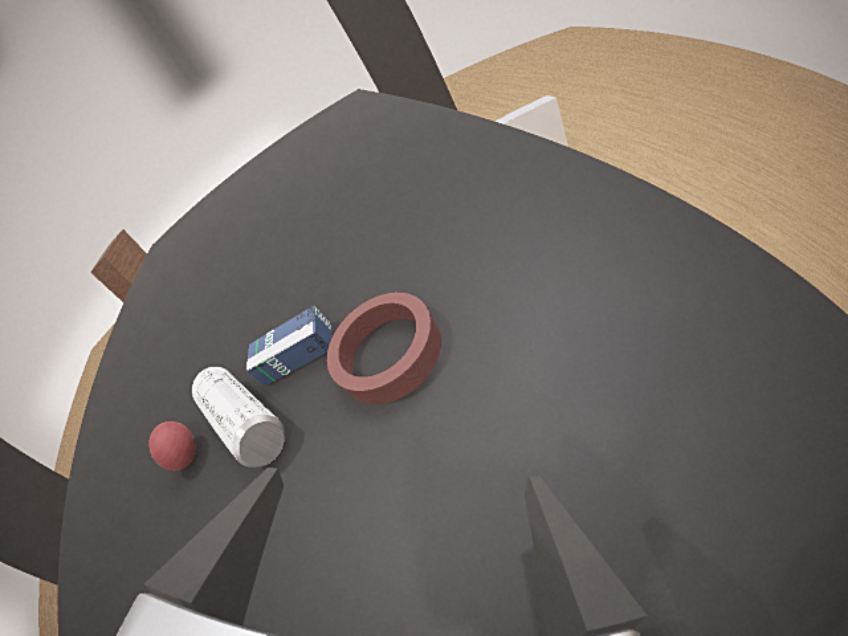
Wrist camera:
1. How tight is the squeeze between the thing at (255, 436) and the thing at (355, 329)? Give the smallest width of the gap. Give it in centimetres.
Around 6 centimeters.
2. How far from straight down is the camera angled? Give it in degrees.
Around 46 deg.
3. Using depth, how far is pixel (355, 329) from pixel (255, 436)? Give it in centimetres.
Around 13 centimeters.
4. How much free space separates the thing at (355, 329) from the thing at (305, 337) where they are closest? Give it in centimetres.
Around 2 centimeters.
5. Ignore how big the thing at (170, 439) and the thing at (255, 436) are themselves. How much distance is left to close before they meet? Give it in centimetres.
Around 3 centimeters.
